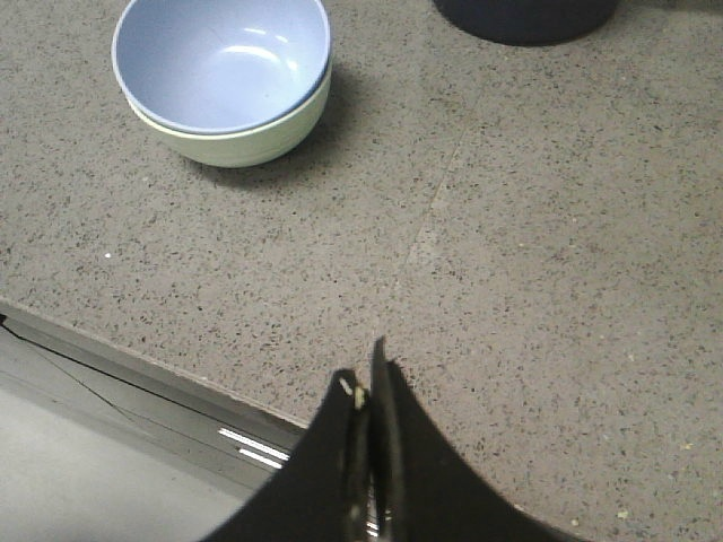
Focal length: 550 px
The point at <334, 256> vs the point at <203, 508>: is the first one nearer the camera? Reply YES or NO.

YES

The point at <655, 490> vs the point at <461, 107>: is the first one nearer the camera? Reply YES or NO.

YES

The point at <286, 353> vs the point at <480, 169>: is the first one nearer the camera? Reply YES or NO.

YES

